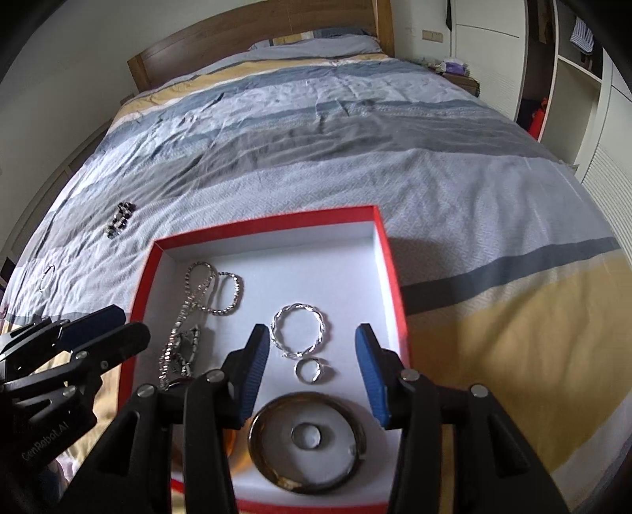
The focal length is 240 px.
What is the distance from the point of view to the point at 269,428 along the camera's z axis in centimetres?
13.5

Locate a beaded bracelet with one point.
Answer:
[121,220]

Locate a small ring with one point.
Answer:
(310, 371)

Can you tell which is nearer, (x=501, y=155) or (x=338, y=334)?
(x=338, y=334)

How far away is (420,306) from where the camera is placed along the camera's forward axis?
0.540 ft

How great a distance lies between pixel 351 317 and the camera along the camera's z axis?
17.0 centimetres

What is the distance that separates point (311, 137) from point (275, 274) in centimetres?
24.3

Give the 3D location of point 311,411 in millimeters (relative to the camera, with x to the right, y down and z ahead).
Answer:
(-1, 96, 140)

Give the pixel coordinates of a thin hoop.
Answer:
(46, 277)

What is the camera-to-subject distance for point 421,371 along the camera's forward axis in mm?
138

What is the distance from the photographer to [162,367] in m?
0.169

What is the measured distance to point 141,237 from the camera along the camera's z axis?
0.267m

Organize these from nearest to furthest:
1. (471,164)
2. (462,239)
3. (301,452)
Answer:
(301,452), (462,239), (471,164)

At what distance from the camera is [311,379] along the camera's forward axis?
0.152 meters

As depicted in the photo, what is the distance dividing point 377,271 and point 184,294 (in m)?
0.172

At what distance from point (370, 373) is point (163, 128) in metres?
0.868

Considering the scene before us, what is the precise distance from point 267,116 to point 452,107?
0.407 meters

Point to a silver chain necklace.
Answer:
[199,305]

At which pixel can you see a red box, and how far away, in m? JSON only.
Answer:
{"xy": [265, 223], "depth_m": 0.188}

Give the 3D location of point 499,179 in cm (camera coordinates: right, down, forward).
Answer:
(23.8, -11.0, 22.6)

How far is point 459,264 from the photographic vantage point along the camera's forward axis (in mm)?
175

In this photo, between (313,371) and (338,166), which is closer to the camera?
(313,371)

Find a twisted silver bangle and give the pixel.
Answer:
[299, 330]
